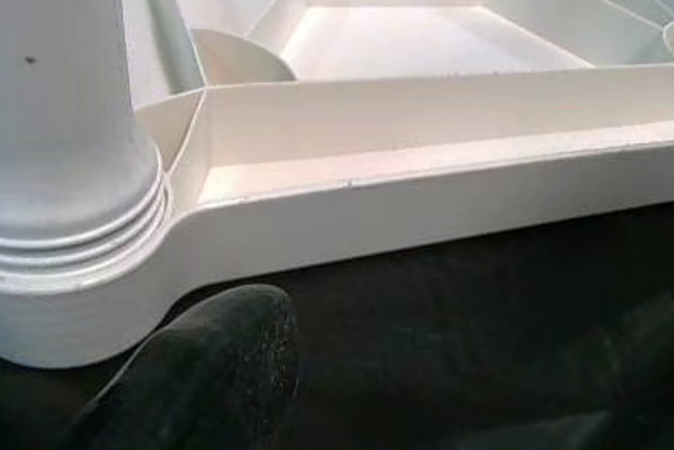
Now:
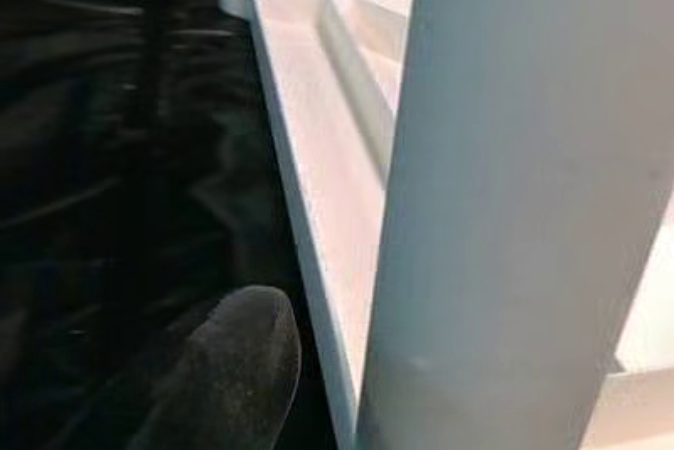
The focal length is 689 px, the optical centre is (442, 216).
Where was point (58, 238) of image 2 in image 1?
out of view
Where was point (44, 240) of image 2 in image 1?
out of view
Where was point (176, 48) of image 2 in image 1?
out of view
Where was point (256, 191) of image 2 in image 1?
out of view
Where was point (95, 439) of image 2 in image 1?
on the gripper
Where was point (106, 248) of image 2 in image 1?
out of view
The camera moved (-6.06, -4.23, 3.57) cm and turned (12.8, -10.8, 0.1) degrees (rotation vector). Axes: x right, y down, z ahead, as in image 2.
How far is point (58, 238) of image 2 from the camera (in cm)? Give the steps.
Same point in image 1: out of view, so can't triangulate
Estimated depth: about 27.3 cm
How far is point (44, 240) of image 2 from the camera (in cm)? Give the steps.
Same point in image 1: out of view, so can't triangulate
Estimated depth: about 27.1 cm
